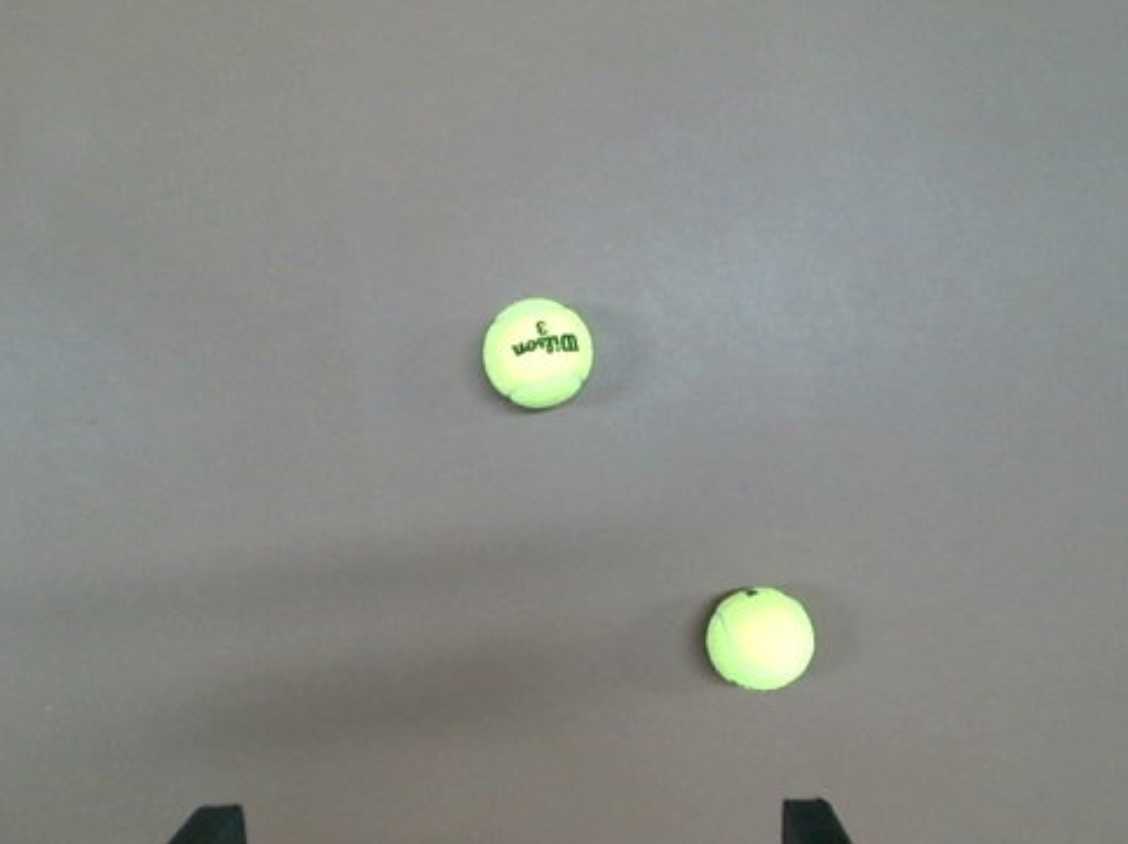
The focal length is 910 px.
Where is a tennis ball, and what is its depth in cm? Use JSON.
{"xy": [535, 352], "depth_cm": 54.7}
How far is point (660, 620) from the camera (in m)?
0.626
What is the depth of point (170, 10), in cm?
58.9
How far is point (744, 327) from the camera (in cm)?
60.7
